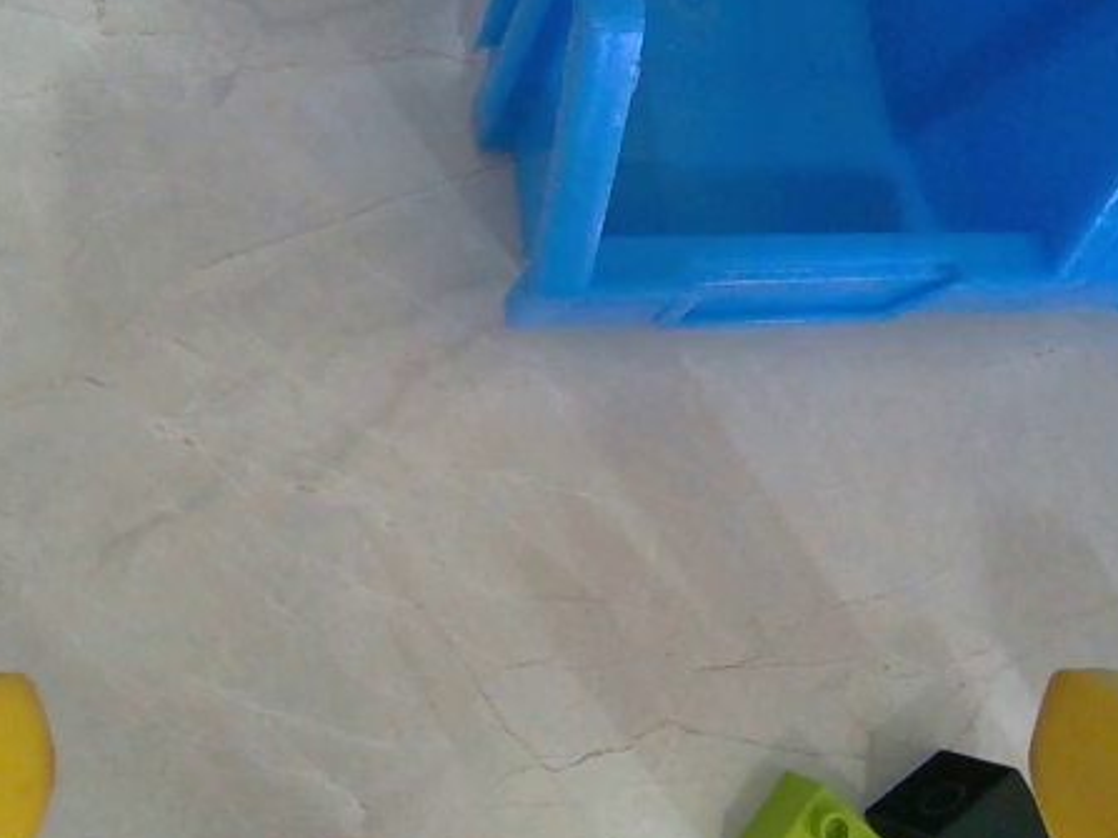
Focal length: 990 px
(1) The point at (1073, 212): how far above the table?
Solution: Its height is 2.6 inches.
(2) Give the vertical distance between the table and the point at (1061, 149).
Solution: It's 2.6 inches up.
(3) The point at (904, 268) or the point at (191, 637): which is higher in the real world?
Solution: It's the point at (904, 268).
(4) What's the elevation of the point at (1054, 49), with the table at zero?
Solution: It's 2.8 inches up.
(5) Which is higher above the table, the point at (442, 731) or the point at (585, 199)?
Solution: The point at (585, 199) is higher.
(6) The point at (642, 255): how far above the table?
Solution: It's 2.2 inches up.
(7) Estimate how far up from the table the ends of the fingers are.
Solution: The tips are 6.6 inches up.
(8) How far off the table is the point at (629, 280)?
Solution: Its height is 2.1 inches.
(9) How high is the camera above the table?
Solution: It's 10.3 inches up.
